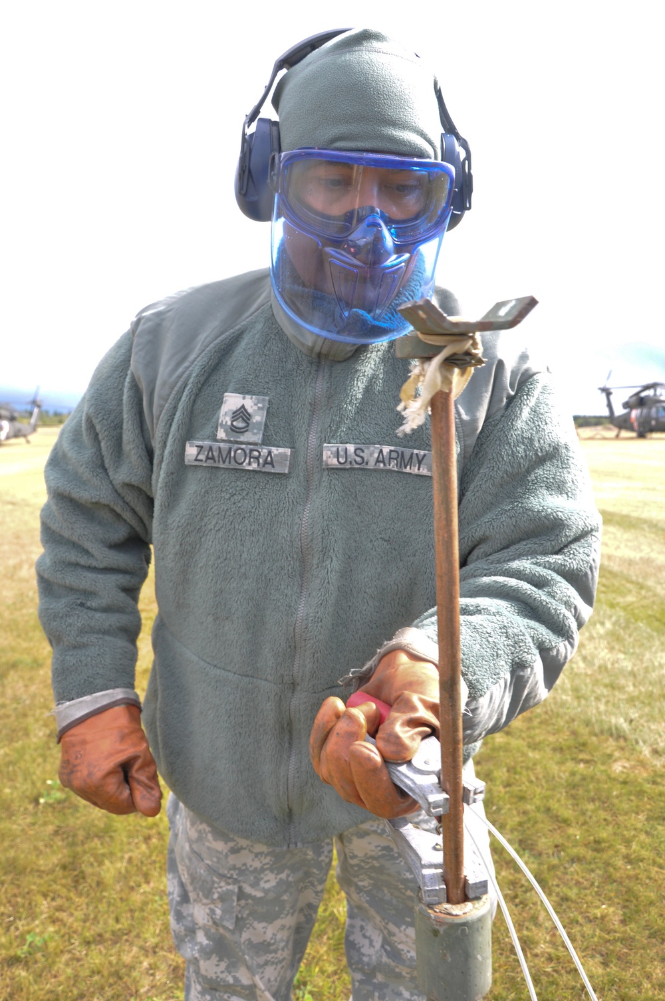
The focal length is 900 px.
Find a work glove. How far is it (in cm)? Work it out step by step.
Location: (390, 734)
Endpoints: (342, 796), (419, 662)
Span in the image = sqrt((419 - 342)^2 + (796 - 662)^2) = 155 px
Real span: about 14.0 cm
Depth = focal length * real span / span in the image = 900 * 14.0 / 155 = 81.3 cm
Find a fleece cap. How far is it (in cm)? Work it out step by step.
Location: (360, 98)
Endpoints: (274, 92), (437, 104)
Span in the image = sqrt((437 - 274)^2 + (104 - 92)^2) = 163 px
Real span: about 18.6 cm
Depth = focal length * real span / span in the image = 900 * 18.6 / 163 = 102.7 cm
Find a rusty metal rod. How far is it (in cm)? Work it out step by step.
Location: (447, 639)
Endpoints: (443, 395), (455, 903)
Span in the image = sqrt((455 - 443)^2 + (903 - 395)^2) = 508 px
Real span: about 39.9 cm
Depth = focal length * real span / span in the image = 900 * 39.9 / 508 = 70.7 cm
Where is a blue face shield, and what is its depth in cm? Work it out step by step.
Location: (356, 239)
Endpoints: (320, 335), (385, 155)
Span in the image = sqrt((385 - 320)^2 + (335 - 155)^2) = 191 px
Real span: about 22.2 cm
Depth = focal length * real span / span in the image = 900 * 22.2 / 191 = 104.6 cm
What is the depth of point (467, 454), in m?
1.03
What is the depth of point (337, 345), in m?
1.04
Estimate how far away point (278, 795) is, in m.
1.09
